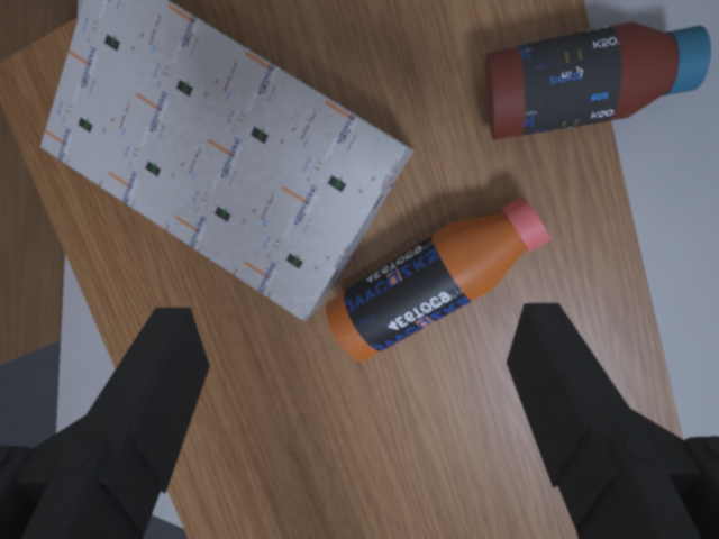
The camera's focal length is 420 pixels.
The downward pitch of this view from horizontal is 72°.
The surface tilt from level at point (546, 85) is 7°.
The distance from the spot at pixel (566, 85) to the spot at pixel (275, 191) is 16.8cm.
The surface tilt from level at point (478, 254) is 23°.
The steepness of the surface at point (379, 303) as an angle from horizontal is 19°.
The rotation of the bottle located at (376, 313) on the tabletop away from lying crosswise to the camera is 35°.
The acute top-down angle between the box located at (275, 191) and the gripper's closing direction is 31°.
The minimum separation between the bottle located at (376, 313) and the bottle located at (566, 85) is 3.4cm.
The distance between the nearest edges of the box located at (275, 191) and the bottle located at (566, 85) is 4.7cm.
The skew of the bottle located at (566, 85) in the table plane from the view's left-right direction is 9°.
